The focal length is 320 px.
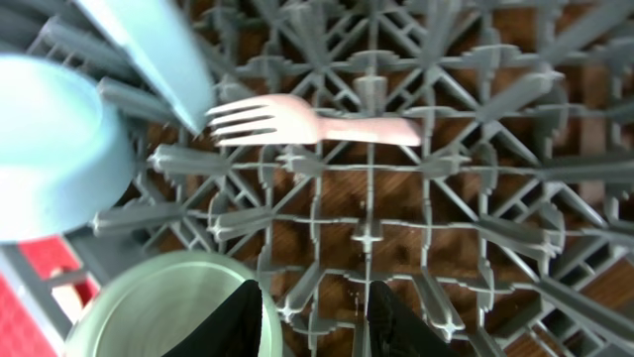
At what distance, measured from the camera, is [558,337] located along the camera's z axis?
20.8cm

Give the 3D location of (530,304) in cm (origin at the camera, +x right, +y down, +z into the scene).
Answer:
(14.6, 8.6, 21.4)

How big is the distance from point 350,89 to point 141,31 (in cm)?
15.3

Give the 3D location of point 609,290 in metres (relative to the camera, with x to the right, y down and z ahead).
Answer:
(0.190, 0.072, 0.205)

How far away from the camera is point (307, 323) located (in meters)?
0.229

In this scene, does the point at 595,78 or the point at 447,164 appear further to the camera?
the point at 595,78

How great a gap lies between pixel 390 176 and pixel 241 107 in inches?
5.04

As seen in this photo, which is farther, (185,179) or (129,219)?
(185,179)

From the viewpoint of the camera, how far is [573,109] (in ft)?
0.689

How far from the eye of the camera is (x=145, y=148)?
26.0 centimetres

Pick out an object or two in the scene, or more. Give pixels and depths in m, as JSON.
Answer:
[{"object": "white fork", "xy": [308, 126], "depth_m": 0.151}]

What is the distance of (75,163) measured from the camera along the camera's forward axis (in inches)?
7.08

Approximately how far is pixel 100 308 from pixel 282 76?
7.22 inches

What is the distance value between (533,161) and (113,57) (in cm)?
29.7

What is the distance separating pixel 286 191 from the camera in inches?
9.63

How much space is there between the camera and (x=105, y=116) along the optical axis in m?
0.202

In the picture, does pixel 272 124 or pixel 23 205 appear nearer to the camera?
pixel 272 124

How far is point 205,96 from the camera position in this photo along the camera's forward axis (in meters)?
0.134
